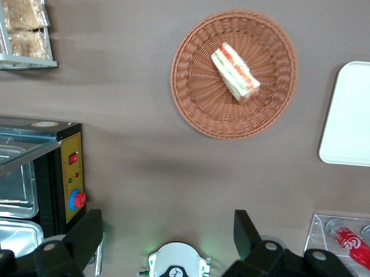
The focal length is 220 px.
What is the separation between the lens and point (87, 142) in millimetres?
640

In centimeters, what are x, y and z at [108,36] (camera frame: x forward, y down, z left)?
(56.3, -26.5, 19.6)

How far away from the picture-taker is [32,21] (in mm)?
525

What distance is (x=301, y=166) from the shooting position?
630mm

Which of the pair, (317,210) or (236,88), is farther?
(317,210)

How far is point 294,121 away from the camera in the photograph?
0.597 m

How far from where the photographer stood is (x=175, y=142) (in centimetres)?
62.8

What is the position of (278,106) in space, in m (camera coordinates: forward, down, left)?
(0.547, -0.086, -0.224)

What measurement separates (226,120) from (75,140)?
0.404 m

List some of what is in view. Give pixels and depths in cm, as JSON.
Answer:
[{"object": "red button", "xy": [76, 174], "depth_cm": 61.7}]

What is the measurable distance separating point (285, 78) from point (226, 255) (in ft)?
1.856

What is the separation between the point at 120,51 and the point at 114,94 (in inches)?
4.38

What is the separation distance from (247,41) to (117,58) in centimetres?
32.7

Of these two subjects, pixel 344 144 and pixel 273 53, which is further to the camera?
pixel 344 144

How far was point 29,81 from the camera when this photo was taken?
23.67 inches

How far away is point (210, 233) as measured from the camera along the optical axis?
0.702 meters

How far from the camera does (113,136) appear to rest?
63.2 cm

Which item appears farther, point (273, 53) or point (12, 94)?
point (12, 94)
